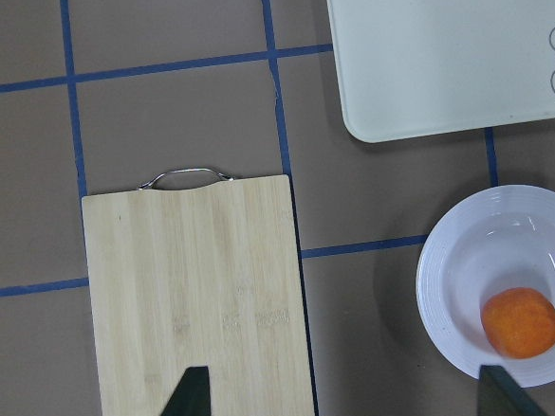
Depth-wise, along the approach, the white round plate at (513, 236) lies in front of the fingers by 34.7 cm.
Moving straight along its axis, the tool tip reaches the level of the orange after 28.1 cm.
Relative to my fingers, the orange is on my right.
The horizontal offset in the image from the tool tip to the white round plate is 22.2 cm right.
